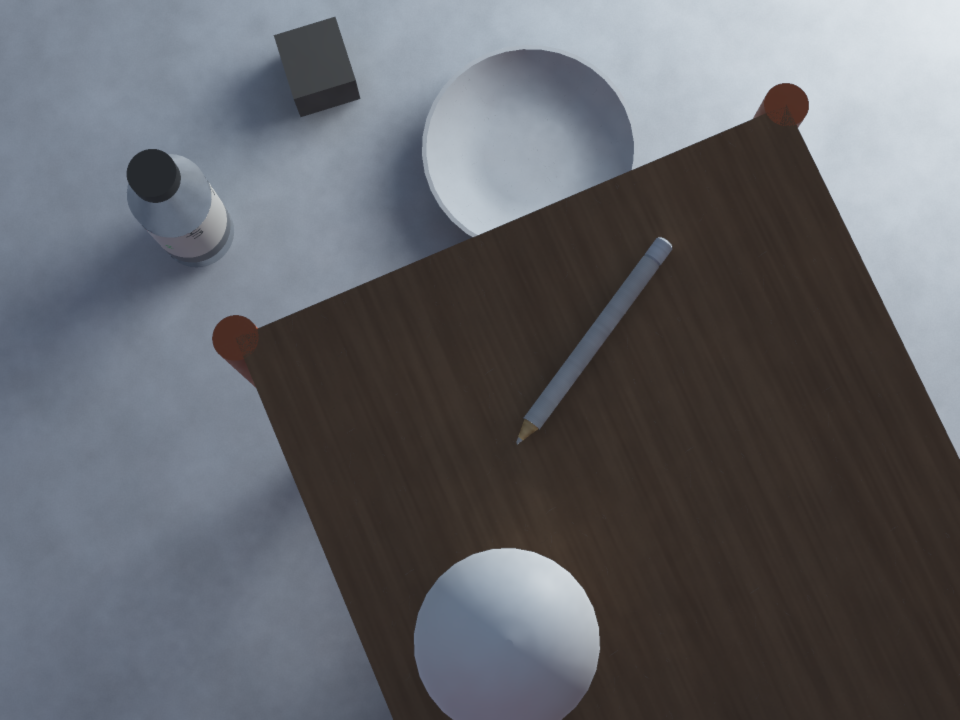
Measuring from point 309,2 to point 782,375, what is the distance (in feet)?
1.92

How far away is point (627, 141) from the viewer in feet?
3.26

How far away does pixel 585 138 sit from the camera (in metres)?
1.01

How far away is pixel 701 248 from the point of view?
57.8cm

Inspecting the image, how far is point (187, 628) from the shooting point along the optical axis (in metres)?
0.96

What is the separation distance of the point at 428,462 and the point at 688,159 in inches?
6.33

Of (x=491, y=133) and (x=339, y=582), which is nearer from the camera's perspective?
(x=339, y=582)

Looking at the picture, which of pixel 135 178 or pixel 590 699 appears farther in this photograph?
pixel 135 178

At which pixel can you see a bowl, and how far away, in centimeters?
[523, 135], 101.5 centimeters

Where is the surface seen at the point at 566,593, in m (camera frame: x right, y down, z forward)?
(0.030, 0.081, 0.504)

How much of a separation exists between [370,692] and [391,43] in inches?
17.76

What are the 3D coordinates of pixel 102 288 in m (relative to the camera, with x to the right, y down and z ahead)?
(-0.261, -0.049, 1.002)

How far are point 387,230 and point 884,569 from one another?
53.0cm

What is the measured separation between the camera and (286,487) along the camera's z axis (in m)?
0.98

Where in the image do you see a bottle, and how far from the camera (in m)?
[178,207], 0.892 m

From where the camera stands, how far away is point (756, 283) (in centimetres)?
57.6

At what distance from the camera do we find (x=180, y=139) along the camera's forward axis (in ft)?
3.34

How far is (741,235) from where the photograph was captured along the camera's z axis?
22.79 inches

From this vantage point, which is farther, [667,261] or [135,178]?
[135,178]
